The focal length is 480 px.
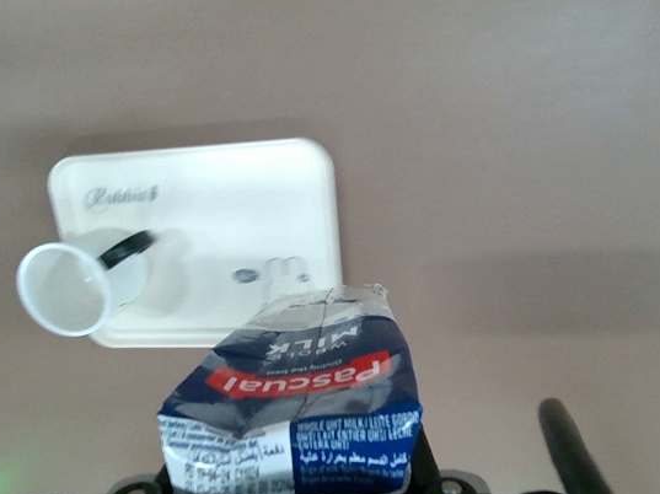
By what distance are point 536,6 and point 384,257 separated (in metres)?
0.262

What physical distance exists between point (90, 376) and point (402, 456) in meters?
0.591

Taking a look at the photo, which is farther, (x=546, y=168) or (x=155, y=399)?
(x=155, y=399)

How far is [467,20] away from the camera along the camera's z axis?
0.423 m

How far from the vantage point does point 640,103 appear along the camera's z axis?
1.374ft

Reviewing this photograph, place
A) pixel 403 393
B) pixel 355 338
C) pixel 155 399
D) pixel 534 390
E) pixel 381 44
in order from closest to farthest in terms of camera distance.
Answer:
pixel 403 393 → pixel 355 338 → pixel 381 44 → pixel 534 390 → pixel 155 399

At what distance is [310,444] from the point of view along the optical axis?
0.100 metres

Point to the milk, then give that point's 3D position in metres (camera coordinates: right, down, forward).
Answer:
(291, 414), at (-0.008, 0.037, 0.103)

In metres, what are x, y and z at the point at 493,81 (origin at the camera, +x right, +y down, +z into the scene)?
(0.148, -0.149, 0.432)

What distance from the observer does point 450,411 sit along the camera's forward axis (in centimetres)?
52.7

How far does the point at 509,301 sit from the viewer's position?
48.4cm

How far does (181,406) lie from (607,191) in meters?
0.453

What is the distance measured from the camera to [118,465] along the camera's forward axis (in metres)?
0.623

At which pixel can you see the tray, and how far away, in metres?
(250, 197), 0.491 metres

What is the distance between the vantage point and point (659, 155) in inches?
16.81

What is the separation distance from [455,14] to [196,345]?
0.434m

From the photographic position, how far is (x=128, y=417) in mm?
598

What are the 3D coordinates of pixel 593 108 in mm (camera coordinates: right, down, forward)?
(236, -124, 426)

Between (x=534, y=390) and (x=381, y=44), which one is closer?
(x=381, y=44)
